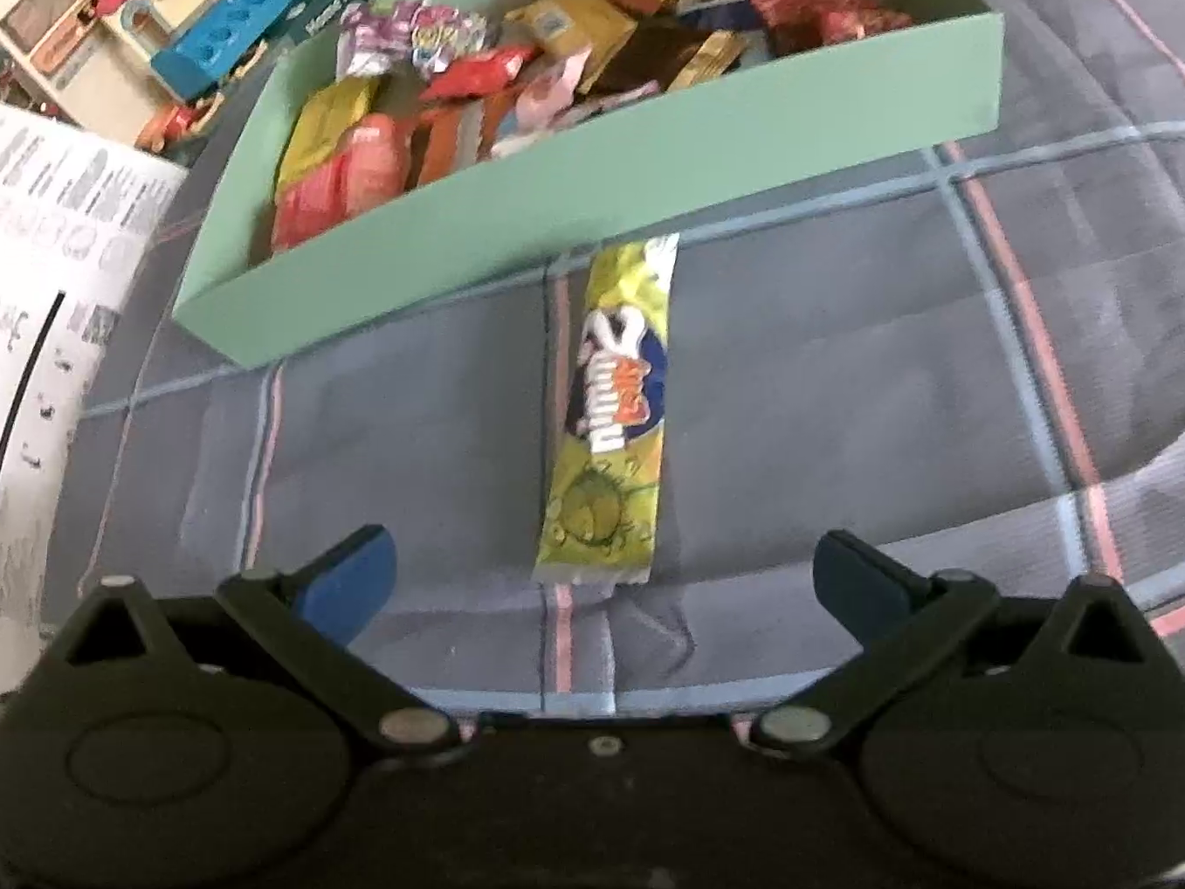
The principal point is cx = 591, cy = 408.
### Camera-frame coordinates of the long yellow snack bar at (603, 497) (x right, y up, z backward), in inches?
(0.0, -1.4, -7.6)

